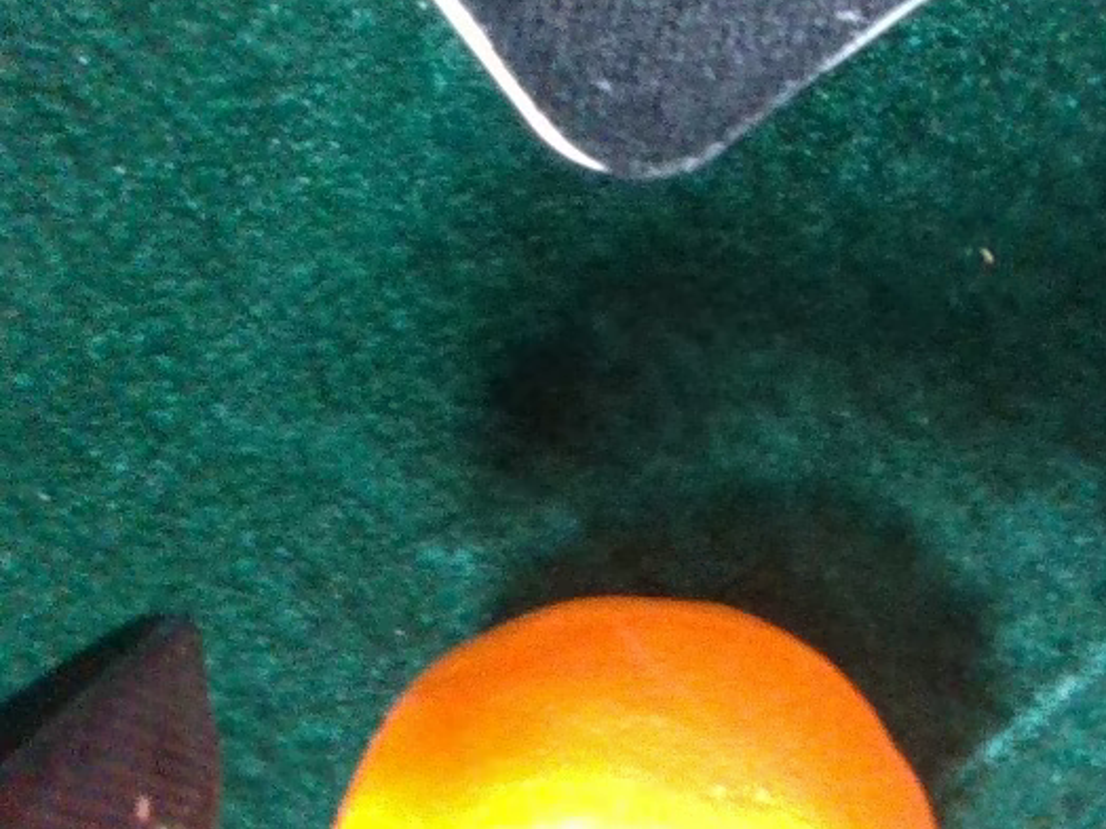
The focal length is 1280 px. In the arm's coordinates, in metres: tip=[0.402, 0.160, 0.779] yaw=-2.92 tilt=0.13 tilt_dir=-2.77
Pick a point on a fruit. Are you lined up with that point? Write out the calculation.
Fruit: pixel (632, 747)
Going straight down, the gripper lands at: (664, 468)
Offset right in the image ≈ -0.008 m
Offset up in the image ≈ -0.010 m
Image right, in the arm's axes = (cos(yaw), sin(yaw)) = (cos(-2.92), sin(-2.92)) = (-0.976, -0.220)
Image up, in the arm's axes = (-sin(yaw), cos(yaw)) = (0.220, -0.976)
Move = offset right · image right + offset up · image up = -0.008 · (-0.976, -0.220) + (-0.010) · (0.220, -0.976) = (0.006, 0.012) m
Goal = tip + move = (0.402, 0.160) + (0.006, 0.012) = (0.408, 0.172) m
Distance to move = √(0.006² + 0.012²) = 0.013 m
Lined up (within 0.02 m)? 0.013 < 0.02, so yes
